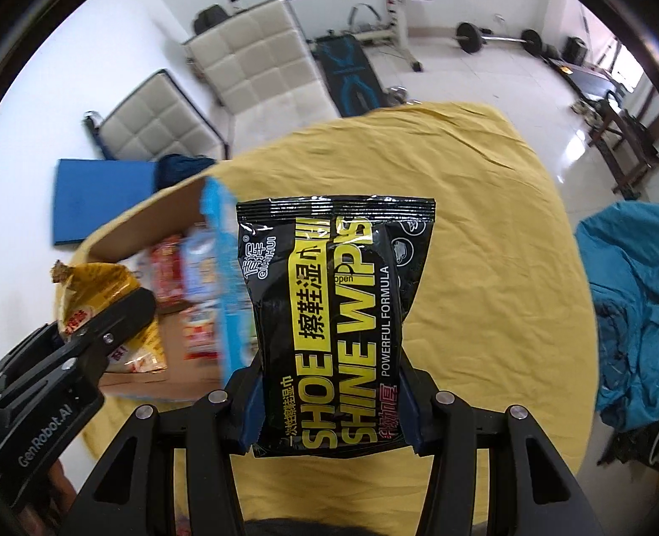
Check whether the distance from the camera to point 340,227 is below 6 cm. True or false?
False.
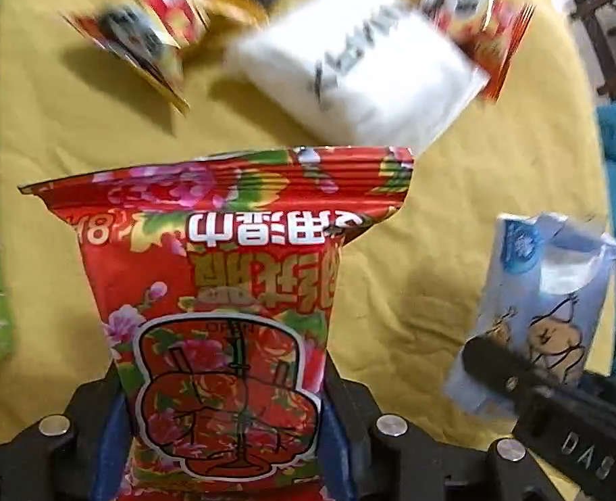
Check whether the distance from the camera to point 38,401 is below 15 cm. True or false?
False.
